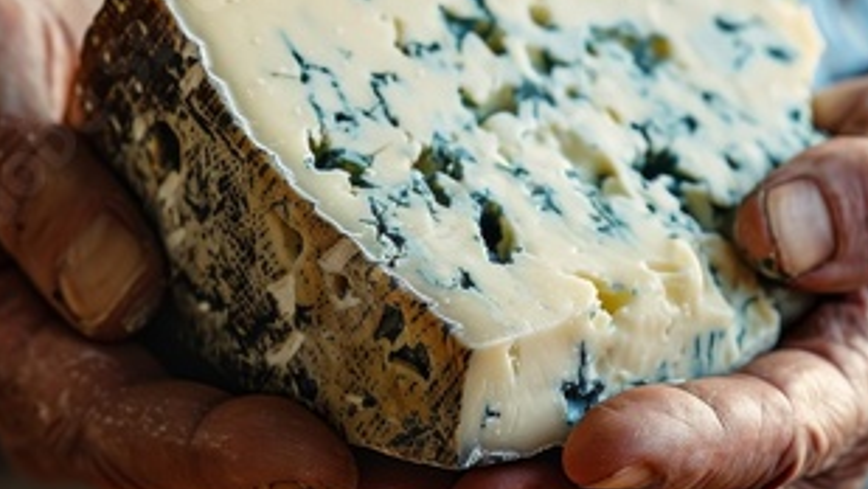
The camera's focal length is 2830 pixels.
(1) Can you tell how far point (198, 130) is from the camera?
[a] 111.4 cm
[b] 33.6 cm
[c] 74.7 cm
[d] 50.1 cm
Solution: [d] 50.1 cm
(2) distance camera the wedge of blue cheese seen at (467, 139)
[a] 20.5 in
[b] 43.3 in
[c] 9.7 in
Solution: [a] 20.5 in
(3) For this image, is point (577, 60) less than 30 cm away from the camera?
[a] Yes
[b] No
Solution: [b] No
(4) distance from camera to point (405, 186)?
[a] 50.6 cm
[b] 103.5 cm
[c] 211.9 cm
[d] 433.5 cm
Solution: [a] 50.6 cm
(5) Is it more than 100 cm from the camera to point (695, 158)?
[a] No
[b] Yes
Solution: [a] No
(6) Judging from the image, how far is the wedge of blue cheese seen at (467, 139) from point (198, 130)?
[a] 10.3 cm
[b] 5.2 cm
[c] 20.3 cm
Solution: [b] 5.2 cm
